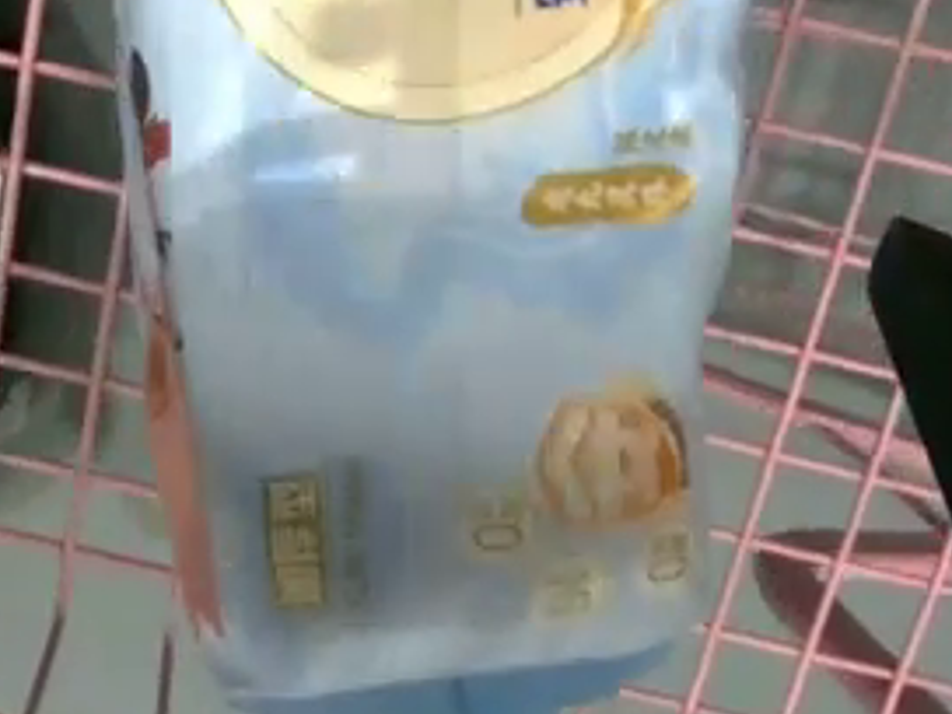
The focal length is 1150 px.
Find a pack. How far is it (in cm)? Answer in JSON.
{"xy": [425, 197], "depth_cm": 14.3}
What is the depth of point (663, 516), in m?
0.15
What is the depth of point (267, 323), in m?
0.15
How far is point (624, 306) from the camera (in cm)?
14.8
